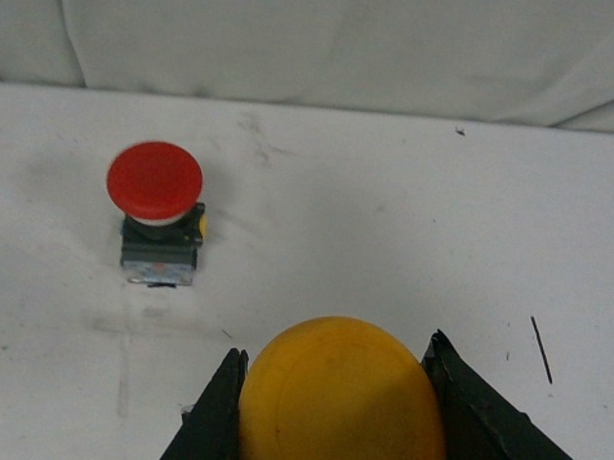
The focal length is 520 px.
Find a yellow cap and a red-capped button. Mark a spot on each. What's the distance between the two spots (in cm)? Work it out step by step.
Yellow cap: at (343, 446), depth ~ 7.9 cm
Red-capped button: at (154, 177), depth ~ 20.7 cm
Offset across the image ~ 8.3 cm
Depth offset = 20.7 - 7.9 = 12.8 cm
Straight-line distance = sqrt(offset across the image**2 + depth offset**2) = sqrt(8.3**2 + 12.8**2) = 15.3 cm
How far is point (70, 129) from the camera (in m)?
0.30
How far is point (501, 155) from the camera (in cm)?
34.7
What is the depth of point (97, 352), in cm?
24.3
